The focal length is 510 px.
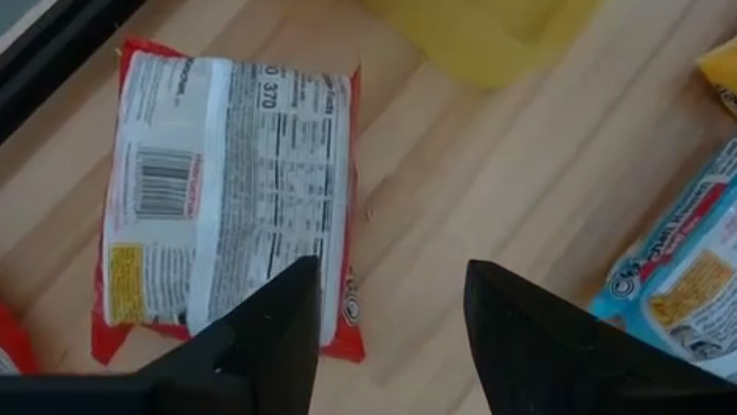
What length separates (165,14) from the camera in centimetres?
25.6

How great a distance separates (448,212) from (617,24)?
144mm

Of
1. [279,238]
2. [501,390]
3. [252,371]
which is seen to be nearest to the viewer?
[252,371]

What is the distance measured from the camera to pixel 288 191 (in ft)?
0.691

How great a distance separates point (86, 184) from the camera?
239 mm

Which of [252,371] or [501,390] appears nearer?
[252,371]

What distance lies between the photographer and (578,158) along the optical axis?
0.866 ft

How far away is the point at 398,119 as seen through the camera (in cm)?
25.8

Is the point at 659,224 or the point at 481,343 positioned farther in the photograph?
the point at 659,224

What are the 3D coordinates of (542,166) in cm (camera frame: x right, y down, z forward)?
(8.9, -2.1, 26.2)

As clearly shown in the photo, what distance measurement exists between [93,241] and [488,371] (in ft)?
0.684

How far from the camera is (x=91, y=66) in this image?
247 millimetres

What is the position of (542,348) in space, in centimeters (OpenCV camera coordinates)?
(2.5, 2.0, 7.4)

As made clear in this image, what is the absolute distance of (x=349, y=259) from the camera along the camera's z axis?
0.804 feet

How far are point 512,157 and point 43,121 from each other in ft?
0.769

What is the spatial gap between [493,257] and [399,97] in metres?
0.093

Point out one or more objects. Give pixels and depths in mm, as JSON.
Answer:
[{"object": "red-and-white packet", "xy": [230, 191], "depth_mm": 204}]

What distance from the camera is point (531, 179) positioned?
0.853ft
